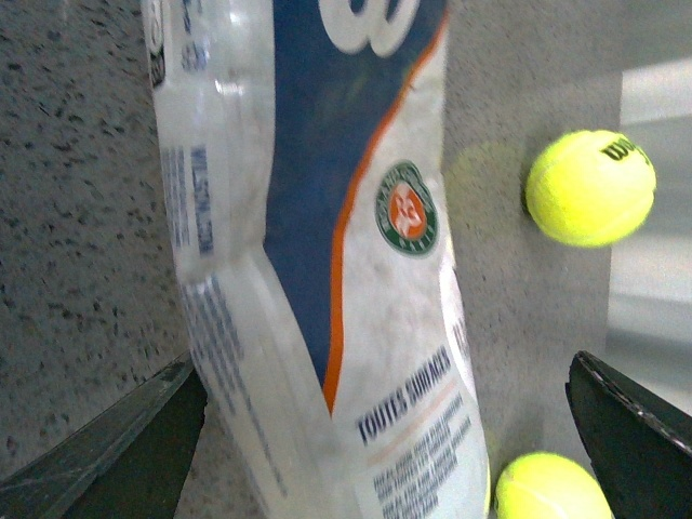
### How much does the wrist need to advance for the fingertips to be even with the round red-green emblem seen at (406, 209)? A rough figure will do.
0.03 meters.

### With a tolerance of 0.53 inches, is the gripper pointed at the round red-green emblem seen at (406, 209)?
no

